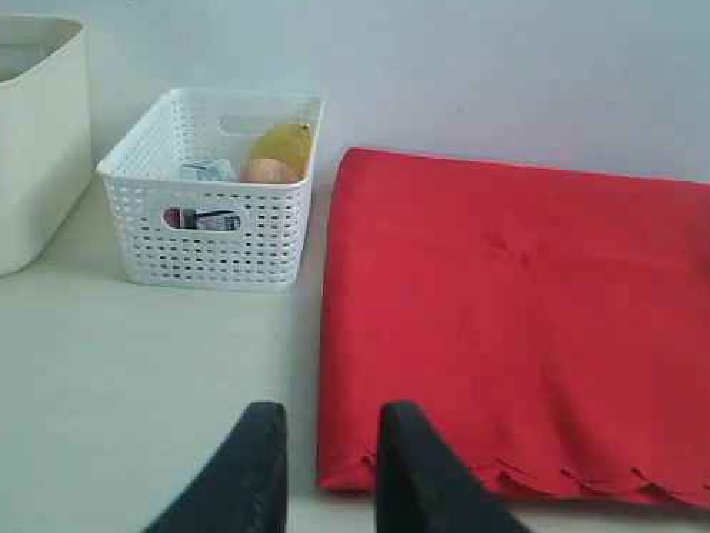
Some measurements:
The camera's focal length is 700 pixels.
What distance is the spot at (347,507) from the camera at in millimeters? Answer: 349 mm
does the spot at (95,467) exceed 200 mm in distance from the camera Answer: yes
distance camera the spot at (659,469)
Answer in millimeters. Answer: 362 mm
Could you estimate how far the spot at (116,2) is from the camera in millimeters? Answer: 615 mm
